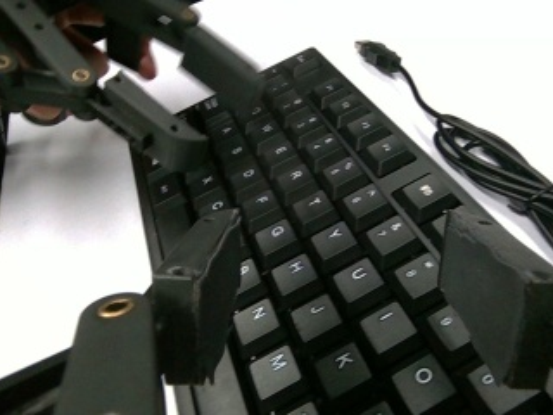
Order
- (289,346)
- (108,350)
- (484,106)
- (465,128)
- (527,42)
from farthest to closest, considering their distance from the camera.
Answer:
(527,42) → (484,106) → (465,128) → (289,346) → (108,350)

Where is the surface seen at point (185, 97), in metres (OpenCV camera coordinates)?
(-0.062, -0.076, 0.263)

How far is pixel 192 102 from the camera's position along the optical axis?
0.845ft

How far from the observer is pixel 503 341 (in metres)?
0.069

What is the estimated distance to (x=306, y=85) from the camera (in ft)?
0.697

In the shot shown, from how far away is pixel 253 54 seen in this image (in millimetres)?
281

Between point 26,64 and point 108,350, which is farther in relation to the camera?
point 26,64

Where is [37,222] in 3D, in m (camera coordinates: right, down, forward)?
(-0.138, 0.008, 0.227)

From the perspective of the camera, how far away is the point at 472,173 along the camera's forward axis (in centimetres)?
15.8

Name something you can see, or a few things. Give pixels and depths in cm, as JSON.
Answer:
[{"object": "loose USB plug", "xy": [379, 54], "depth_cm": 22.5}]

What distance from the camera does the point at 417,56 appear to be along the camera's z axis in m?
0.232

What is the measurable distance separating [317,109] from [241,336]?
4.79 inches

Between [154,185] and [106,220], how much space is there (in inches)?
1.59

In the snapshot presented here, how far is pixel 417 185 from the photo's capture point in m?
0.145

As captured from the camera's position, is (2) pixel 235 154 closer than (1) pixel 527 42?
Yes

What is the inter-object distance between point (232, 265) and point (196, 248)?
0.035ft

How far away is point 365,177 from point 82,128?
0.217 m

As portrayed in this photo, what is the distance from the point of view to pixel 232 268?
0.079 meters
